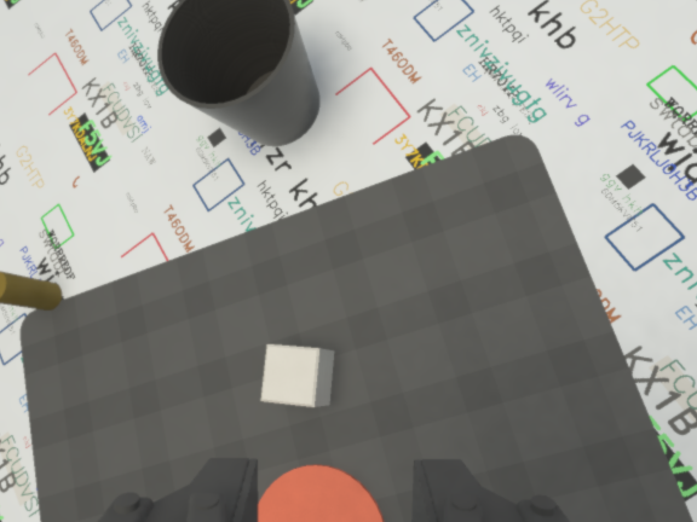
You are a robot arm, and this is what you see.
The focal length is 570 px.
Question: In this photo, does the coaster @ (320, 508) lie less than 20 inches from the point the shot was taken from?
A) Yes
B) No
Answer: A) Yes

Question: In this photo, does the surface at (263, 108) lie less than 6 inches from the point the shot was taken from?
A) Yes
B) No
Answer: B) No

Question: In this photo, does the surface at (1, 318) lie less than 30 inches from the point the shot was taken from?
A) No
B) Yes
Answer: B) Yes

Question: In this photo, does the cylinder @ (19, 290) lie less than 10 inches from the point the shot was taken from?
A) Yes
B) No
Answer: B) No

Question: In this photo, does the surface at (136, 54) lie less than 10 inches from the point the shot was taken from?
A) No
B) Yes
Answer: A) No

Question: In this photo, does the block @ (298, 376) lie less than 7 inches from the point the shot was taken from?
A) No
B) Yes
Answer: A) No

